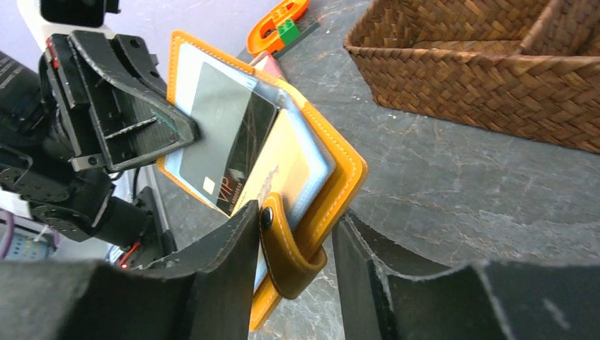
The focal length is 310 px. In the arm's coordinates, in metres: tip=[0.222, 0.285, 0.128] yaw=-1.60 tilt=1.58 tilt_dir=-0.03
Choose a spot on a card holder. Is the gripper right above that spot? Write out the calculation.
Card holder: at (294, 253)
Going straight down, the gripper lands at: (295, 205)
Gap right in the picture ≈ 0.011 m
Gap up in the picture ≈ -0.034 m
Picture right, in the arm's axes = (cos(yaw), sin(yaw)) = (cos(-1.60), sin(-1.60)) = (-0.029, -1.000)
Picture up, in the arm's axes = (-sin(yaw), cos(yaw)) = (1.000, -0.029)
Move = gap right * picture right + gap up * picture up = 0.011 * (-0.029, -1.000) + (-0.034) * (1.000, -0.029) = (-0.034, -0.010) m
New position = tip + move = (0.222, 0.285) + (-0.034, -0.010) = (0.188, 0.275) m
Distance to move = sqrt((-0.034)^2 + (-0.010)^2) = 0.035 m
Lined up (within 0.02 m)? 0.035 >= 0.02, so no
